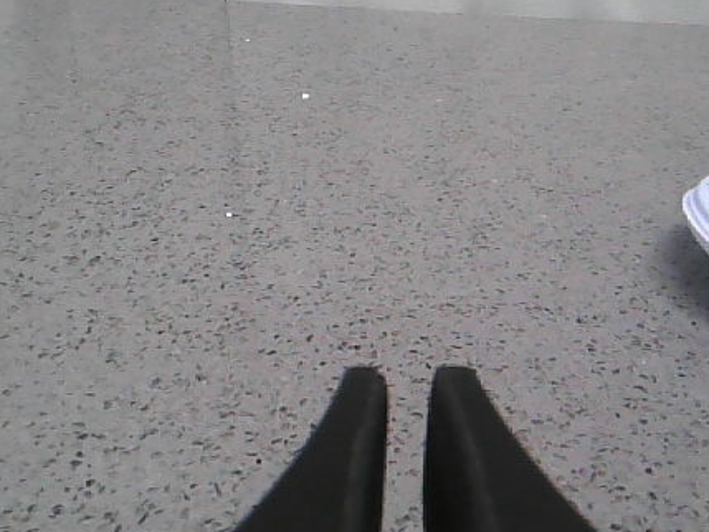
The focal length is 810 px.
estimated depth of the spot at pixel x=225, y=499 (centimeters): 20.7
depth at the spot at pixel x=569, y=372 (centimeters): 24.6
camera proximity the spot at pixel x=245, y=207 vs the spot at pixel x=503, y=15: spot at pixel x=245, y=207
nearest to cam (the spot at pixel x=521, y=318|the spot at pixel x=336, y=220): spot at pixel x=521, y=318
